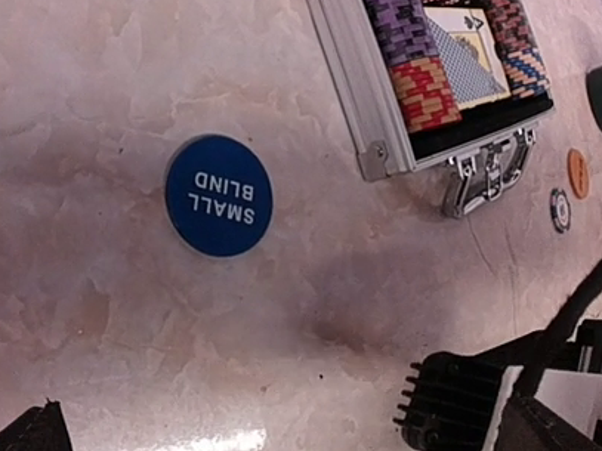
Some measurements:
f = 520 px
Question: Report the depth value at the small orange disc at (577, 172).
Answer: Approx. 45.8 cm

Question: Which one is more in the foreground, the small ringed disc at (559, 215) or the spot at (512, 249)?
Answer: The spot at (512, 249)

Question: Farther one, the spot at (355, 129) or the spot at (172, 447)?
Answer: The spot at (355, 129)

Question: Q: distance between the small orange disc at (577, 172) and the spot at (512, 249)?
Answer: Approx. 16.6 cm

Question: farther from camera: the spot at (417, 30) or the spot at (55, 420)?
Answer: The spot at (417, 30)

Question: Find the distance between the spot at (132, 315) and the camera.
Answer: Approx. 18.2 cm

